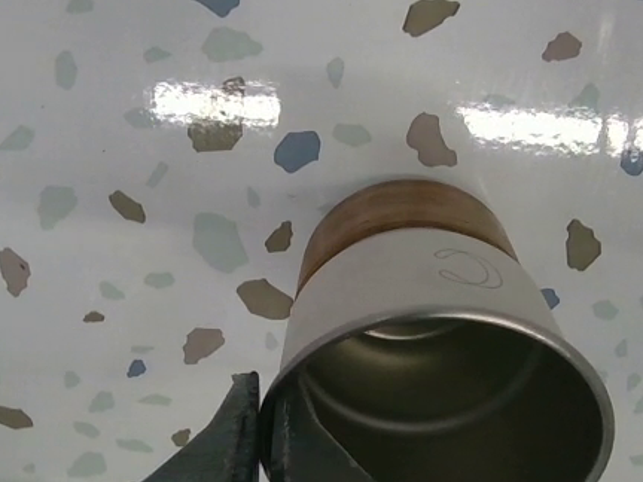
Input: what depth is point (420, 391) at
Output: Looks like 18 centimeters.
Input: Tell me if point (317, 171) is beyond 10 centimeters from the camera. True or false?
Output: True
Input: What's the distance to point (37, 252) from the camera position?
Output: The depth is 21 centimeters.
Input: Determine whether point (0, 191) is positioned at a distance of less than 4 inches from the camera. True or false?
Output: False
